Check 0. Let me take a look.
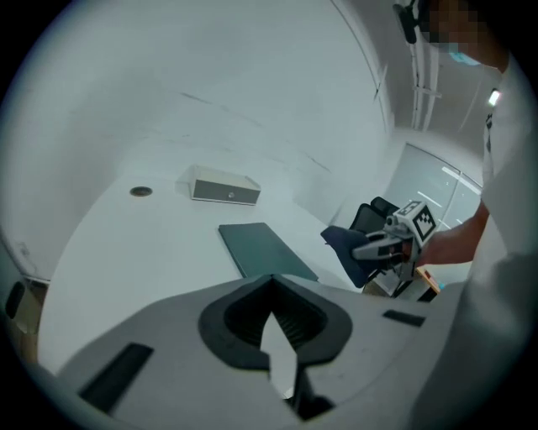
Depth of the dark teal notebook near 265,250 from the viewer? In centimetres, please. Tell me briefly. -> Maybe 27.2 cm.
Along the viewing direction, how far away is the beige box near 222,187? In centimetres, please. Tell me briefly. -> 37.7 cm from the camera.
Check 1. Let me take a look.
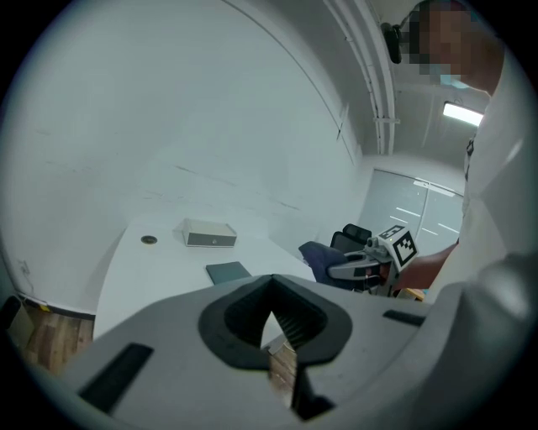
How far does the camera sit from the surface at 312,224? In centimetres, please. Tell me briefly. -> Somewhere near 135.6 cm.
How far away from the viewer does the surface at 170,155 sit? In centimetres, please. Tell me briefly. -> Maybe 40.9 cm.
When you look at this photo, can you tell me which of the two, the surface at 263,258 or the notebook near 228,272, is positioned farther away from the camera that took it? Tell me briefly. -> Looks like the surface at 263,258.
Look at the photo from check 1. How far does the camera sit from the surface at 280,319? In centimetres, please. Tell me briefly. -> Roughly 8.5 cm.
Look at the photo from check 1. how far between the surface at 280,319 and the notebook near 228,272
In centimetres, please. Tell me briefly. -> Just about 37.7 cm.
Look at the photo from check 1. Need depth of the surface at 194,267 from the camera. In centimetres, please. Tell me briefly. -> About 37.0 cm.
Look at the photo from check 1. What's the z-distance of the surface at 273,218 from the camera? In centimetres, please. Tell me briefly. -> 92.0 cm, roughly.
